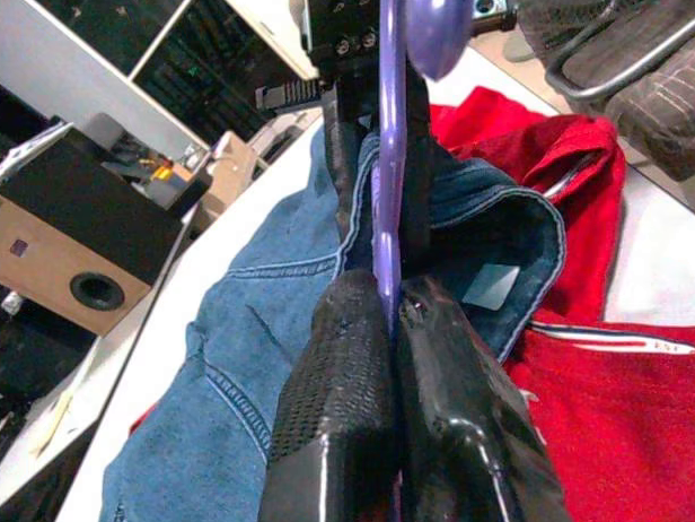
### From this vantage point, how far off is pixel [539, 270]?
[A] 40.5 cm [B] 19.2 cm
B

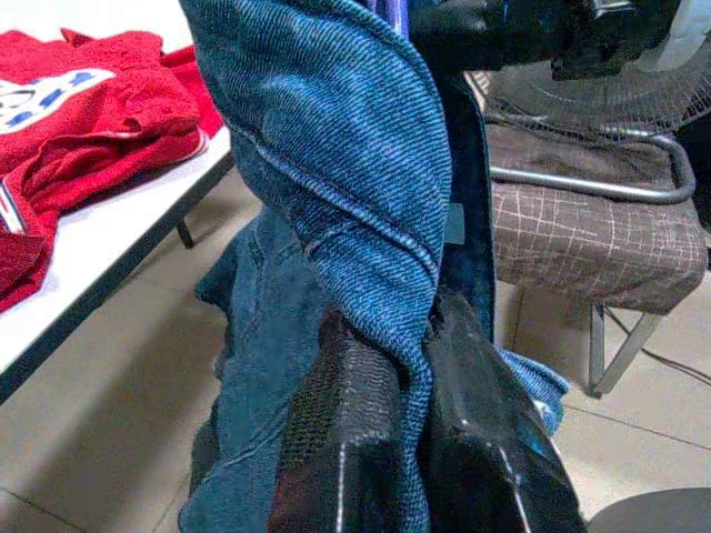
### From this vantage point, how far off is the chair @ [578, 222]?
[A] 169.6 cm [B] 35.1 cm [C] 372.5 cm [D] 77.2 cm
D

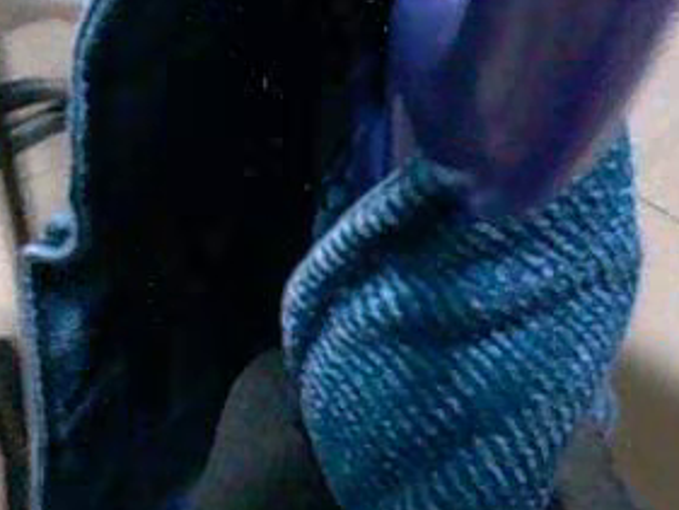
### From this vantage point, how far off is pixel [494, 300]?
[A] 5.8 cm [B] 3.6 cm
A

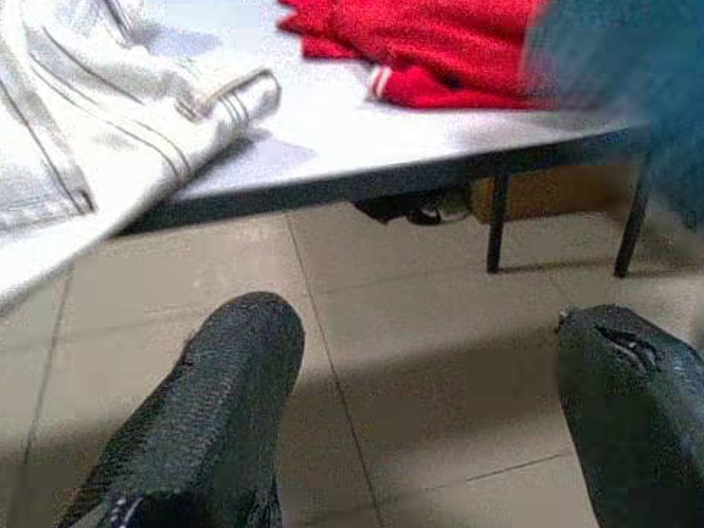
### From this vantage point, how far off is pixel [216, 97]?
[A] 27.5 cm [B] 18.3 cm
A

